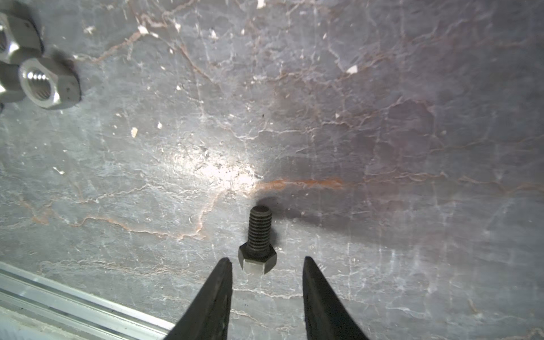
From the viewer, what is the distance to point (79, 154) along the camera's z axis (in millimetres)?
132

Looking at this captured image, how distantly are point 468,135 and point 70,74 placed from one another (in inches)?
8.60

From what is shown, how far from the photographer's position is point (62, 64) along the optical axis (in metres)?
0.114

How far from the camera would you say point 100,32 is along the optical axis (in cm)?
10.5

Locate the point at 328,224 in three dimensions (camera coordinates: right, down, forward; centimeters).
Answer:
(3.8, 3.6, 11.8)

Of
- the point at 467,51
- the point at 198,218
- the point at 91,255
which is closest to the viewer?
the point at 467,51

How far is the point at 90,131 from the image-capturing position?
4.92 inches

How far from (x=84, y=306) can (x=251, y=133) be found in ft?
0.773

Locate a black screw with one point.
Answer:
(258, 241)

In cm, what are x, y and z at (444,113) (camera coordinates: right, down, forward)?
(8.6, -2.2, 9.2)

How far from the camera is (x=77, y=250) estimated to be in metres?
0.161

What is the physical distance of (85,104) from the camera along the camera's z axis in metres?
0.120

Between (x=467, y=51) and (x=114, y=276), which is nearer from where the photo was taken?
(x=467, y=51)

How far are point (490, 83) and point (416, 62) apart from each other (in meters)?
0.034

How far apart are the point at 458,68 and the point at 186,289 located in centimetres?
21.5

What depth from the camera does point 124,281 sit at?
0.164 meters

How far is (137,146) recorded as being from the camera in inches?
4.83

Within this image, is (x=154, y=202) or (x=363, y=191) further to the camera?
(x=154, y=202)
